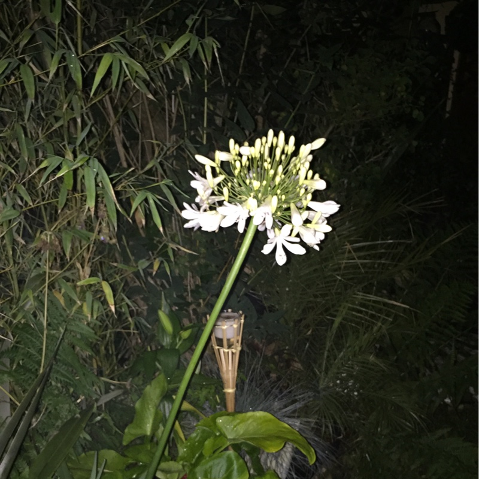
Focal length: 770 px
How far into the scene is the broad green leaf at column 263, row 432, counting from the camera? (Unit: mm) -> Roughly 1269 mm.
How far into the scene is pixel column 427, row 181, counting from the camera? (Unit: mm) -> Roughly 1650 mm.
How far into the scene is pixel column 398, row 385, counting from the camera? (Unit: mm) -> Roughly 1601 mm.
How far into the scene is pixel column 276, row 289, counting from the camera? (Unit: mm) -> Roughly 1578 mm.
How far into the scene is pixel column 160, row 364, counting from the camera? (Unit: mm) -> Roughly 1363 mm.
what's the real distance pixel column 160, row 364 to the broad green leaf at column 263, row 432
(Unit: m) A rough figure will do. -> Roughly 0.22 m.
